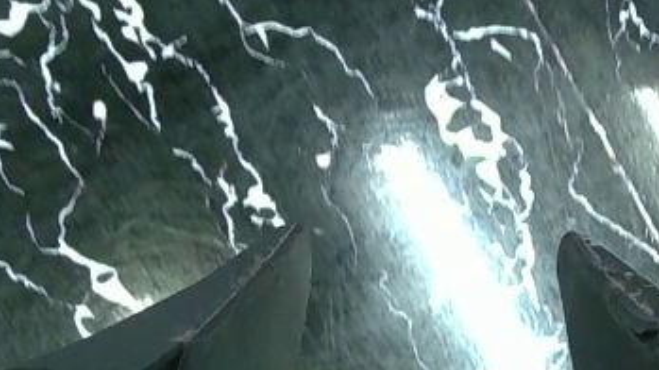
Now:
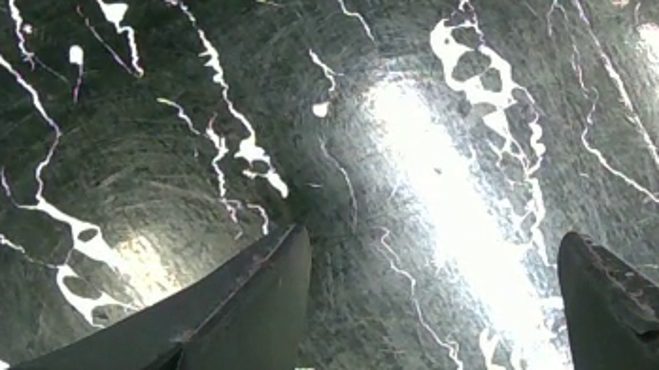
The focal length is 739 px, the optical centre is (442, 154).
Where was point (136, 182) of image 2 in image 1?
[151, 227]
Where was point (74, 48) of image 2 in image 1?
[98, 103]
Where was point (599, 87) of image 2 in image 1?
[584, 139]
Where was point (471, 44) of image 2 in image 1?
[463, 99]
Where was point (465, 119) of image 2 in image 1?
[458, 168]
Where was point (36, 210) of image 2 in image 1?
[58, 254]
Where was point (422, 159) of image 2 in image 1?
[417, 206]
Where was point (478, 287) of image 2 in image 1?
[472, 328]
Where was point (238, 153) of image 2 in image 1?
[247, 201]
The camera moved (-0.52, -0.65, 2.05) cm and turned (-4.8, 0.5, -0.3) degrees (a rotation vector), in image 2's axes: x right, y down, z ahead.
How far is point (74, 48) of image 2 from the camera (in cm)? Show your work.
Same point in image 1: (98, 103)
Lens distortion: small
With the camera's turn undone = (98, 103) rotated by (4.8, -0.5, 0.3) degrees = (87, 38)
Shift in x = 87 - 74 = 13 px
Pixels from centre = 87 - 442 = -355 px
Depth = (focal length * move right - pixels from centre * move ahead) / shift = (739 * (-0.52) - (-355) * 2.05) / 13 = (-384.28 - (-727.75)) / 13 = 343.47 / 13 = 26.4 cm
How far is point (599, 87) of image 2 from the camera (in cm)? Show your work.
Same point in image 1: (584, 139)
Lens distortion: small
With the camera's turn undone = (584, 139) rotated by (4.8, -0.5, 0.3) degrees = (578, 78)
Shift in x = 578 - 599 = -21 px
Pixels from centre = 578 - 442 = 136 px
Depth = (focal length * move right - pixels from centre * move ahead) / shift = (739 * (-0.52) - 136 * 2.05) / (-21) = (-384.28 - 278.8) / (-21) = -663.08 / (-21) = 31.6 cm
